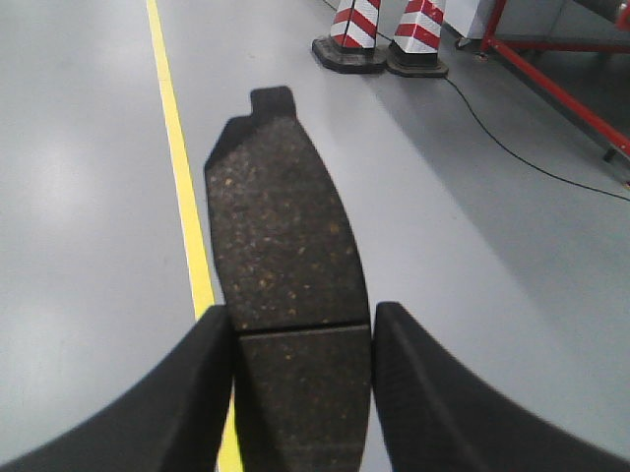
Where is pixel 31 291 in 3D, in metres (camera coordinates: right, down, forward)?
(-0.739, 0.208, 1.337)

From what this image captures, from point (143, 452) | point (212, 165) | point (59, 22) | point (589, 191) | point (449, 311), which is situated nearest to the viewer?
point (143, 452)

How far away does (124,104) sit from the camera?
2.04 m

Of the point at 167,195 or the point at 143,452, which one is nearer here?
the point at 143,452

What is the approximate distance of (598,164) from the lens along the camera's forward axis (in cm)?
224.2

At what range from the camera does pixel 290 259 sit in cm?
10.8

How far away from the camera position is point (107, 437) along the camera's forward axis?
66 mm

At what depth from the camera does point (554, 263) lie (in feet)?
5.50

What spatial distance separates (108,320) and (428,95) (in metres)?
1.95

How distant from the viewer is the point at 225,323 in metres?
0.10

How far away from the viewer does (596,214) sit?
6.358 feet

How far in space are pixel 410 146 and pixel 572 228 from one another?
0.72 metres

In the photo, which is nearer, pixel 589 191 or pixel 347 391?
pixel 347 391

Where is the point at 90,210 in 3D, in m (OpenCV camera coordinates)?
(-0.687, -0.015, 1.577)

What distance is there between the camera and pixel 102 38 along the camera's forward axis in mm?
2401

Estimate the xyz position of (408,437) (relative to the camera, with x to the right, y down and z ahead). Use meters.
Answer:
(0.020, 0.042, 0.092)

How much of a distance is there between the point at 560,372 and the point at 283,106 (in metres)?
1.47

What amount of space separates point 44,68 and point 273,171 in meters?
2.46

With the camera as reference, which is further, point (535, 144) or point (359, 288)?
point (535, 144)

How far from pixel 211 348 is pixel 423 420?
0.04m

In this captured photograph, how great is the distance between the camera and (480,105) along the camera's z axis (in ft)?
8.32

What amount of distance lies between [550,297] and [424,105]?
1.24 m

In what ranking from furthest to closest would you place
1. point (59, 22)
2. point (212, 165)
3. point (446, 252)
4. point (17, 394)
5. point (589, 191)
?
point (59, 22), point (589, 191), point (446, 252), point (17, 394), point (212, 165)
